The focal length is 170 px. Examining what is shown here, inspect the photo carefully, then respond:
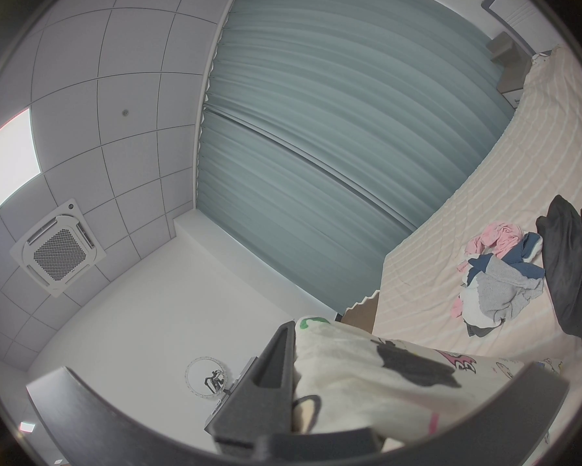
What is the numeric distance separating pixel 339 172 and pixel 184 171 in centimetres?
204.8

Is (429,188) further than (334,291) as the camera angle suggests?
No

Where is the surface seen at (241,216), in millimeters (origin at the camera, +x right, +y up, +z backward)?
(-659, 225, -2203)

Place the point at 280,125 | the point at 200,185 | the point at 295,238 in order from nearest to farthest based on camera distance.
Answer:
the point at 280,125, the point at 295,238, the point at 200,185

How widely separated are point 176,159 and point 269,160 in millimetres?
1293

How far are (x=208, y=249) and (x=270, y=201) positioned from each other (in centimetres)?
119.1

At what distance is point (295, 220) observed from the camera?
1839mm

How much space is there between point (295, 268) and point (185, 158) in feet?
6.886

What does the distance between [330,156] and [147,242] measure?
2.736 m

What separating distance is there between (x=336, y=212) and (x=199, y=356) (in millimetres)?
2318

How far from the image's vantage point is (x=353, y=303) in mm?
2065

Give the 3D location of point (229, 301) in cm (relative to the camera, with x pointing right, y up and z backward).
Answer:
(-88.2, -97.7, -222.0)

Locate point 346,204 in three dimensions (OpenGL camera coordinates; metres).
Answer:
(0.500, 0.256, -1.477)

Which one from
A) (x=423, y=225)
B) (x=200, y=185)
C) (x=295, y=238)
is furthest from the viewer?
(x=200, y=185)

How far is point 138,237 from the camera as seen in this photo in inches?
73.91

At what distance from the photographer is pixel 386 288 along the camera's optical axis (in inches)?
39.11

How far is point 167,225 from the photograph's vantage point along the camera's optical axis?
7.603 feet

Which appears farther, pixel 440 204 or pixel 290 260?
pixel 290 260

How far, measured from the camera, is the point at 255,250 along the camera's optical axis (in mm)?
2413

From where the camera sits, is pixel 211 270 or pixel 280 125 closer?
pixel 280 125

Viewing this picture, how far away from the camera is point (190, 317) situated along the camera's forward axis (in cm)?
189.4

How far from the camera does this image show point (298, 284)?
7.695ft

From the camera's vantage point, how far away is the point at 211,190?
7.402ft
